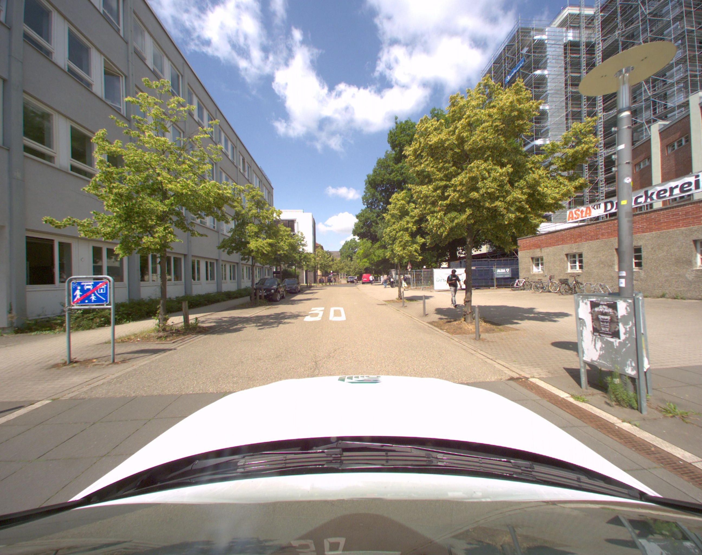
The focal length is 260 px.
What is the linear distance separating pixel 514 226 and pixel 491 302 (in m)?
7.20

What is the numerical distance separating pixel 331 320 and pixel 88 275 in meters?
9.91

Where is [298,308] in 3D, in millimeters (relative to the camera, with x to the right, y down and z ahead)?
(-2900, 1615, 13334)

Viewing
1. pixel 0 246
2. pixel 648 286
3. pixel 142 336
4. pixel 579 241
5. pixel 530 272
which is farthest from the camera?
pixel 530 272

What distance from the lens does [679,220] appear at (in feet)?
37.0

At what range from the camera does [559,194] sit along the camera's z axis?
238 inches

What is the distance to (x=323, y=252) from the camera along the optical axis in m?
47.7

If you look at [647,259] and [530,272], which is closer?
[647,259]

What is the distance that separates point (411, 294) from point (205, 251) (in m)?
15.7

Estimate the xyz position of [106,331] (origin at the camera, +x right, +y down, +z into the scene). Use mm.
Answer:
(-7392, 1631, 7799)

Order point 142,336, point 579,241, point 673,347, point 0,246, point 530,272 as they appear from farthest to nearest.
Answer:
point 530,272, point 579,241, point 0,246, point 142,336, point 673,347

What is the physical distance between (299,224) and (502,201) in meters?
61.6

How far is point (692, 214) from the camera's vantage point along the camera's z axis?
35.6 ft

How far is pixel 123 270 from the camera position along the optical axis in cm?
1213

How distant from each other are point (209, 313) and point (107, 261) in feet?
15.6

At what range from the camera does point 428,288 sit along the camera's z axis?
91.4 feet

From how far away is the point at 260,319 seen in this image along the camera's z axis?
394 inches

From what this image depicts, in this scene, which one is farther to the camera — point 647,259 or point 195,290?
point 195,290

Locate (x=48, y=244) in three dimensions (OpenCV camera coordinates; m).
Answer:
(-12.19, -1.21, 10.40)

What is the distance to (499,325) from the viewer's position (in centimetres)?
761

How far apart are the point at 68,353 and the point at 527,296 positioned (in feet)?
61.6

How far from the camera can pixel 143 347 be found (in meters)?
5.94
